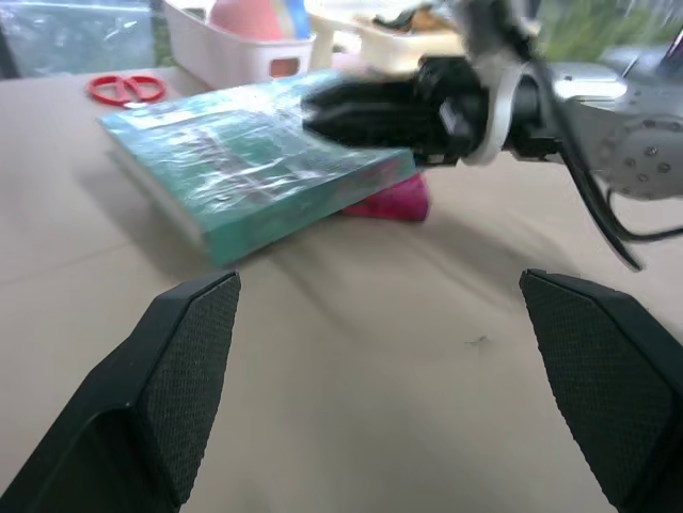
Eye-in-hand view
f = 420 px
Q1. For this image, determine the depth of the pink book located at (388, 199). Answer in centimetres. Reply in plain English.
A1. From the lens, the pink book located at (388, 199) is about 34.4 cm away.

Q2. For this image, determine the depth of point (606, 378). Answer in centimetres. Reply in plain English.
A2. From the lens, point (606, 378) is about 7.1 cm away.

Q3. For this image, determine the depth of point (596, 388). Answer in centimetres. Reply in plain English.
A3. From the lens, point (596, 388) is about 7.4 cm away.

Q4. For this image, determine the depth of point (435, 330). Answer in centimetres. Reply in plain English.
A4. From the lens, point (435, 330) is about 25.9 cm away.

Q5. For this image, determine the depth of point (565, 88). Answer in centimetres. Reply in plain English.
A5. From the lens, point (565, 88) is about 24.2 cm away.

